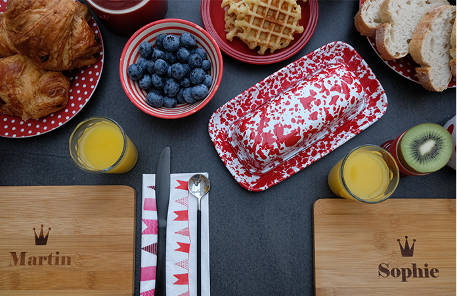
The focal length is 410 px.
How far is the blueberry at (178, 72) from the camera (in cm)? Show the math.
Edge pixels: (178, 62), (178, 80)
Real size ~ 2.0 cm
Size in pixels = 80 - 62 = 18 px
Distance = focal length * real size / size in pixels = 410 * 2.0 / 18 = 45.6 cm
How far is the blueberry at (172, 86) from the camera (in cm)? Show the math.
Edge pixels: (171, 78), (171, 97)
Real size ~ 2.2 cm
Size in pixels = 97 - 78 = 19 px
Distance = focal length * real size / size in pixels = 410 * 2.2 / 19 = 47.5 cm
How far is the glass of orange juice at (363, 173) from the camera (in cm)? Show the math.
Edge pixels: (328, 176), (399, 176)
Real size ~ 8.6 cm
Size in pixels = 399 - 328 = 71 px
Distance = focal length * real size / size in pixels = 410 * 8.6 / 71 = 49.7 cm
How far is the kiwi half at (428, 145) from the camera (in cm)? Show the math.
Edge pixels: (397, 149), (452, 148)
Real size ~ 6.6 cm
Size in pixels = sqrt((452 - 397)**2 + (149 - 148)**2) = 55 px
Distance = focal length * real size / size in pixels = 410 * 6.6 / 55 = 49.2 cm
